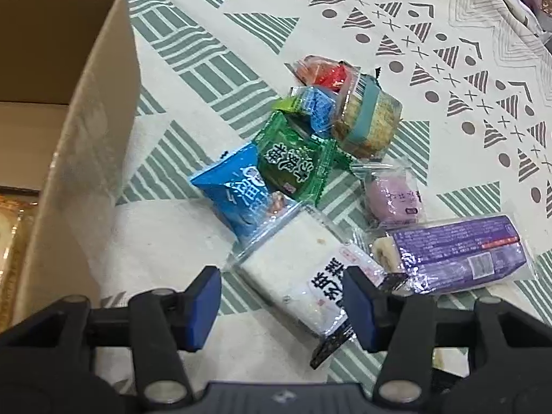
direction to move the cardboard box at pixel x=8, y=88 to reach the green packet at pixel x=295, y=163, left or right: right
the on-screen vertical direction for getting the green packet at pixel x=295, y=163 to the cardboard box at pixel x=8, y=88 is up
